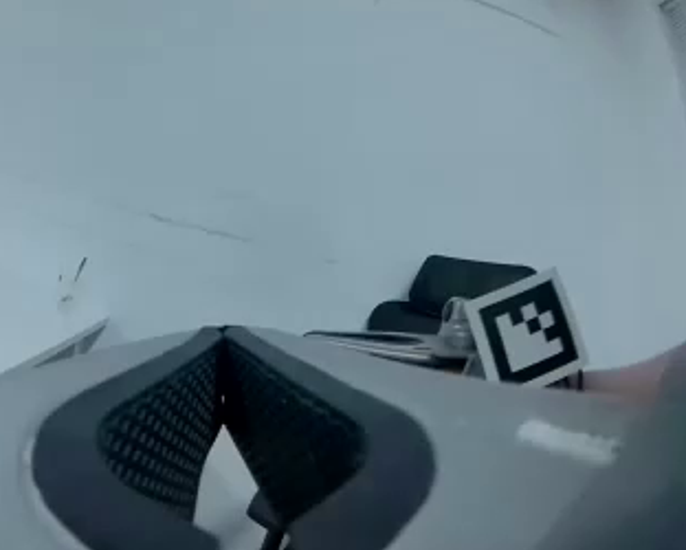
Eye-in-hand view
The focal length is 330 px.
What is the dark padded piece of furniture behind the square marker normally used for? Sitting on
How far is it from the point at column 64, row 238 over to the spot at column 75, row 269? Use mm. 99
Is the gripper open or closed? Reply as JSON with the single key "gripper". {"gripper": "closed"}
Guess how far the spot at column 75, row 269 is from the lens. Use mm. 760
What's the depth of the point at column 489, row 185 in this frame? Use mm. 1103
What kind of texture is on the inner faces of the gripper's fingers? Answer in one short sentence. They have a dark, grid-like texture of small raised bumps or holes.
